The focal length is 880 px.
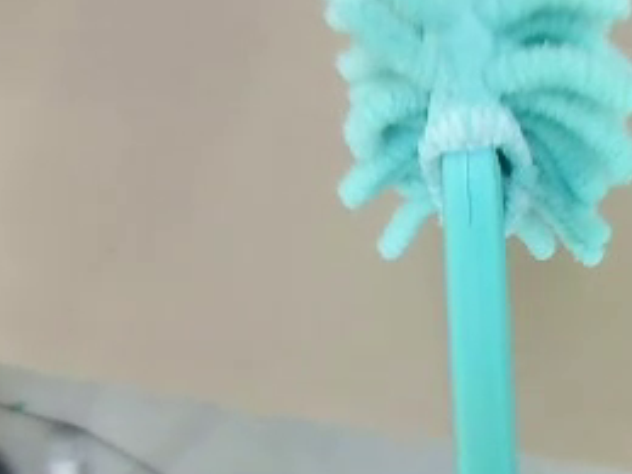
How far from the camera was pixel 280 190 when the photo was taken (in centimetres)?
49.0

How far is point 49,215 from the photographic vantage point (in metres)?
0.524

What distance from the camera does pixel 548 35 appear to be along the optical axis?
0.461 ft

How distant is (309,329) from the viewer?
512mm

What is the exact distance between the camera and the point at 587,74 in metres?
0.135

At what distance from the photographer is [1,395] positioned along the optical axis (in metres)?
1.695

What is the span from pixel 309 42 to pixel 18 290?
24.3cm

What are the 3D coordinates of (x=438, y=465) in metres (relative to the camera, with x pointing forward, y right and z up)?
(1.514, 0.214, -0.403)

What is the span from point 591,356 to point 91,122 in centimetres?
31.7

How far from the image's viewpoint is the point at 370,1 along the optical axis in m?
0.145

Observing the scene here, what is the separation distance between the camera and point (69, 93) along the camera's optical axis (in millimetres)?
498

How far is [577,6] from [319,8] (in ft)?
1.084

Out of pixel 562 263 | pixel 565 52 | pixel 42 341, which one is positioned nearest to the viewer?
pixel 565 52

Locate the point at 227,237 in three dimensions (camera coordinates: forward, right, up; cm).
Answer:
(50.4, -5.1, 0.1)

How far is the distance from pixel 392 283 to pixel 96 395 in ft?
4.140

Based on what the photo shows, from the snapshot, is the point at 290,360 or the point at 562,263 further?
the point at 290,360

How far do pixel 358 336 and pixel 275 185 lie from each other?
99 mm

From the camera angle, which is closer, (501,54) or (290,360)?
(501,54)

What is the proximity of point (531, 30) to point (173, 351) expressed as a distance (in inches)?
16.74

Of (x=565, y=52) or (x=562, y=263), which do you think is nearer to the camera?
(x=565, y=52)

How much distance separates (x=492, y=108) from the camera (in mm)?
134

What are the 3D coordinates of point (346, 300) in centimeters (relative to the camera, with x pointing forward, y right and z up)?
(50.1, 1.7, -3.6)

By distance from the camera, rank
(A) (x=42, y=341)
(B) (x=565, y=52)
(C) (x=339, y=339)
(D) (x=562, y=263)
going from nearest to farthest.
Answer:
1. (B) (x=565, y=52)
2. (D) (x=562, y=263)
3. (C) (x=339, y=339)
4. (A) (x=42, y=341)
